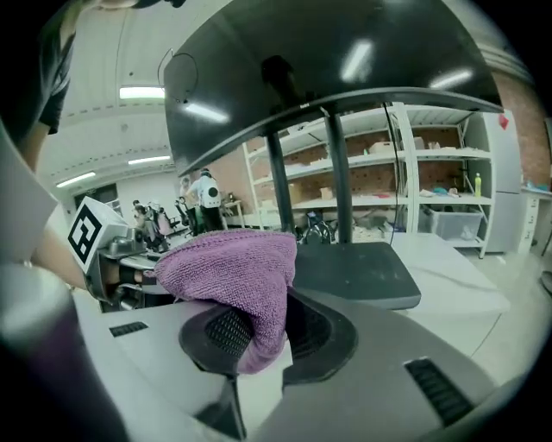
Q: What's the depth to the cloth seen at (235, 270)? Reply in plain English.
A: I'd say 7.6 centimeters.
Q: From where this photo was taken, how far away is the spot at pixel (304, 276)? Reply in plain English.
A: Depth: 29.3 centimeters.
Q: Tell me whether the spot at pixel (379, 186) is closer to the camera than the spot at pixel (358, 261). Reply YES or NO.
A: NO.
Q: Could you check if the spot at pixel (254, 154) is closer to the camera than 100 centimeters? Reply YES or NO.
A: NO.
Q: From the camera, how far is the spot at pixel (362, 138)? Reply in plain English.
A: Its depth is about 139.0 centimeters.
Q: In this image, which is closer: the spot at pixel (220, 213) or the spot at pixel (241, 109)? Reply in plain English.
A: The spot at pixel (241, 109) is closest.
